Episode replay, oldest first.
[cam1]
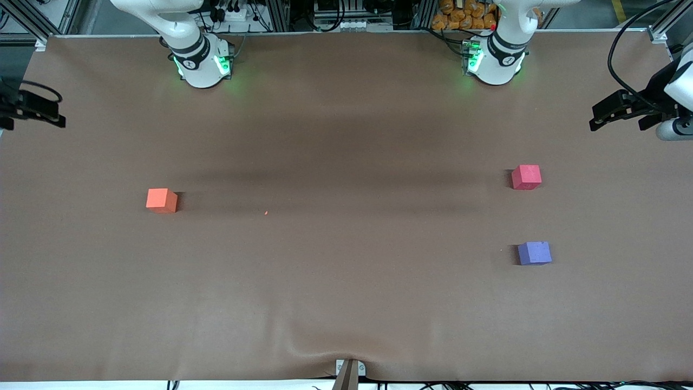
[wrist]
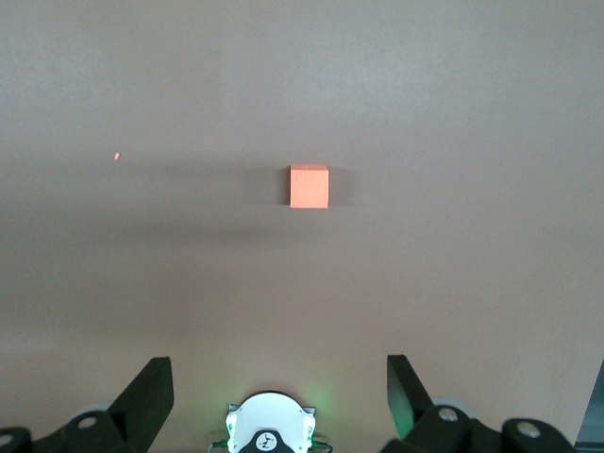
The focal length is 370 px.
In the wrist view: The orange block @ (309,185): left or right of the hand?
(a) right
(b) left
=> a
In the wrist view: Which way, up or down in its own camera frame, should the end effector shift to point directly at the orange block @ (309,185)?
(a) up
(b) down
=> a
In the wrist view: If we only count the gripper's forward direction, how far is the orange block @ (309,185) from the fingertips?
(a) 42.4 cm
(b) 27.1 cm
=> a
